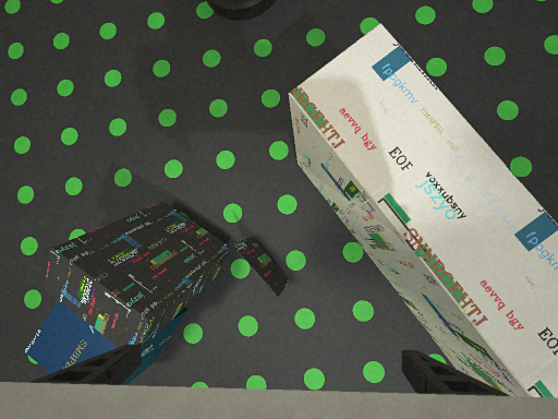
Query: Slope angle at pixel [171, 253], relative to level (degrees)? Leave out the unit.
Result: 63
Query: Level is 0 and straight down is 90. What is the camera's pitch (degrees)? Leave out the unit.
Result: 83
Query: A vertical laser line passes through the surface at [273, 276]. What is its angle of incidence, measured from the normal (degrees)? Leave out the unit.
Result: 79
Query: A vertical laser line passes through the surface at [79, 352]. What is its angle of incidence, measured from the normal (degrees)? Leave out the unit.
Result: 0
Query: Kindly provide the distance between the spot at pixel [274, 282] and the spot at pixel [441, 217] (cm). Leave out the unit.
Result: 17
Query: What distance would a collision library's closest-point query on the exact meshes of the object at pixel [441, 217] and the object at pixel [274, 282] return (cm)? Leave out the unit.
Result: 8
